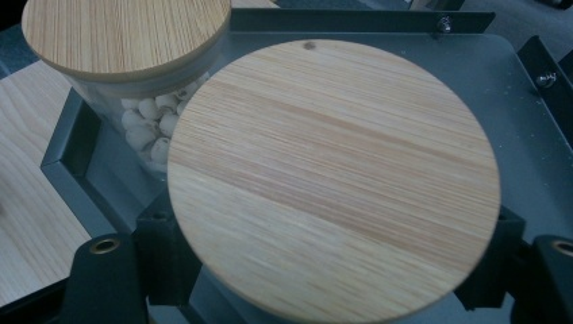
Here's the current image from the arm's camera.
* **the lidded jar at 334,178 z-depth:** 7cm
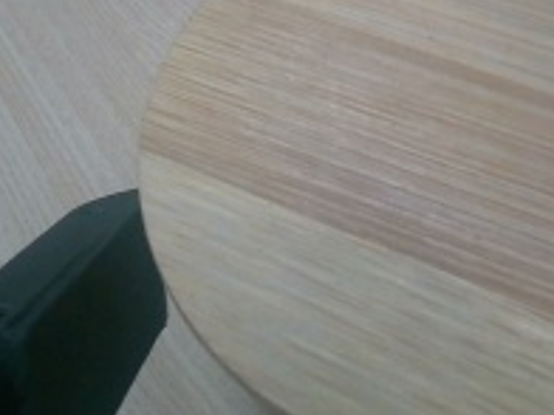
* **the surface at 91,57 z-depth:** 18cm
